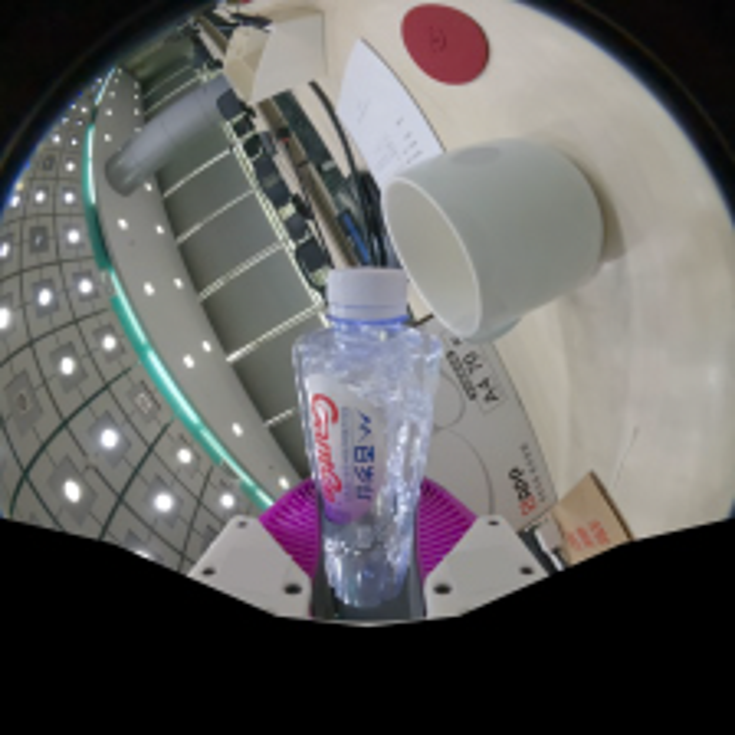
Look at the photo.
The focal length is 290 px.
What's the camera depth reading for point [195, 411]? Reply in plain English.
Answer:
The camera is separated from point [195, 411] by 3.02 m.
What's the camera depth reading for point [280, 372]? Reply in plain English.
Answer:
The camera is separated from point [280, 372] by 5.05 m.
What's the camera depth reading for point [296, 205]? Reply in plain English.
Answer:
The camera is separated from point [296, 205] by 1.57 m.
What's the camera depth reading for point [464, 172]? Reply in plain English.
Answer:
The camera is separated from point [464, 172] by 0.09 m.
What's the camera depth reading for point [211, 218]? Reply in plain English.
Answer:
The camera is separated from point [211, 218] by 4.40 m.
